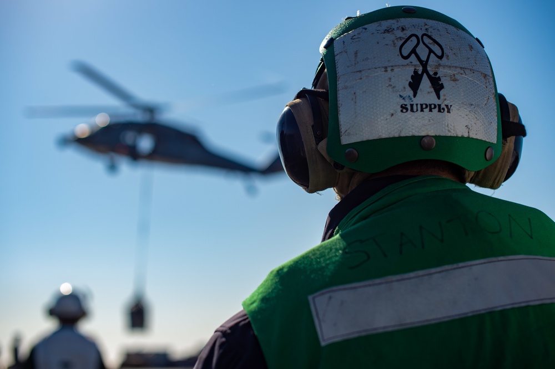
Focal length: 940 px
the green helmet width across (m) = 0.19
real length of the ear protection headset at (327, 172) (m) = 0.25
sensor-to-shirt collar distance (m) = 0.86
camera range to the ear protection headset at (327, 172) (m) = 0.96
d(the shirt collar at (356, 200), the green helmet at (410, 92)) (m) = 0.13
